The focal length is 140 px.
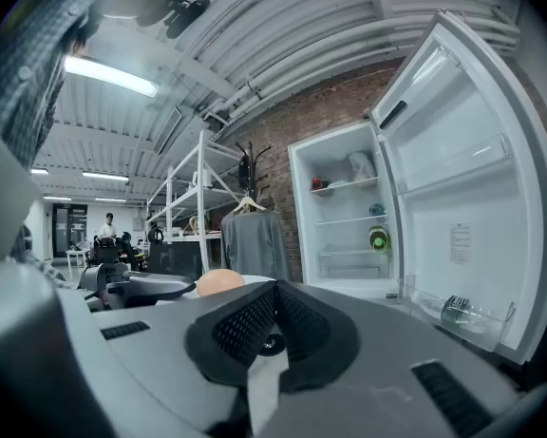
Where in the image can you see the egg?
(220, 281)

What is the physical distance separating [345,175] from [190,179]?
86.02 inches

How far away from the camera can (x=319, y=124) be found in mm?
1158

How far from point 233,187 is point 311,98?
140.0 centimetres

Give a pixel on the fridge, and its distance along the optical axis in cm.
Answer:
(348,212), 95.7 cm

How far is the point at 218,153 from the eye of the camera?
1352 millimetres

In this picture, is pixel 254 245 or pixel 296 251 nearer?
pixel 254 245

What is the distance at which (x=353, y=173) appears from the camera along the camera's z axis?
0.796 meters

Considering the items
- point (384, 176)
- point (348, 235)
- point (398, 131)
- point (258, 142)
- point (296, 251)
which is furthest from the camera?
point (258, 142)

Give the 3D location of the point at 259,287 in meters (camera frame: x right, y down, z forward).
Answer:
(-0.010, 0.049, 0.098)

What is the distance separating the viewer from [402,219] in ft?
1.293

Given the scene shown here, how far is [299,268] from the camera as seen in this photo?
133.1 cm

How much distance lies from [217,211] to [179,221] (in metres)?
1.591

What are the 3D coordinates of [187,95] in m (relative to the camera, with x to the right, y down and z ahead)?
(-1.164, -1.643, 1.388)

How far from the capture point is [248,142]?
1.713 m

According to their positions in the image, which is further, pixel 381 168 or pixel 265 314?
pixel 381 168

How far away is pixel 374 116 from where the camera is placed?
0.417 m

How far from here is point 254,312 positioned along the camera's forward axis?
0.081m

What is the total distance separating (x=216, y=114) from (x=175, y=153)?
4.213ft
